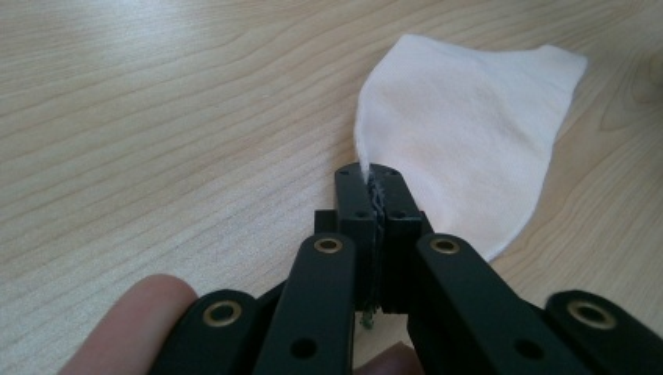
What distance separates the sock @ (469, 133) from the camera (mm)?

140 millimeters.

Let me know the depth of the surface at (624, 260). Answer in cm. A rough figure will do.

14 centimeters.

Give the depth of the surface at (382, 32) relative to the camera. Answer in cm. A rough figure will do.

17 centimeters.

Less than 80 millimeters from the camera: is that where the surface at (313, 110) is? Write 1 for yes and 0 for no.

0

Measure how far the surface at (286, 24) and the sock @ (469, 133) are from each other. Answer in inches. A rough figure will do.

4 inches.

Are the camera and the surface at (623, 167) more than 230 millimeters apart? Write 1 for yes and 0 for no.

0

